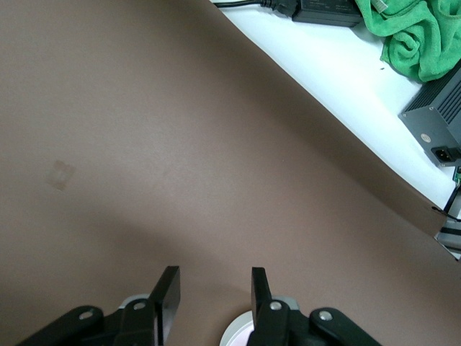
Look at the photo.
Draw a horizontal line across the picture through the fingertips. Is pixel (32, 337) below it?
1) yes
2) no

1) yes

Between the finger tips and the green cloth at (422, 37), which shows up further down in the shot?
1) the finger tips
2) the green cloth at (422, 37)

1) the finger tips

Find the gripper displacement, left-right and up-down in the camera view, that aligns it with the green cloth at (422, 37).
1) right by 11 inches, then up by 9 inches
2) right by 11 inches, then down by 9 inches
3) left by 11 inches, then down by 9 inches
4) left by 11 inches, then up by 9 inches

1) right by 11 inches, then up by 9 inches

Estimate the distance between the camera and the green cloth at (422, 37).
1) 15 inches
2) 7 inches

1) 15 inches

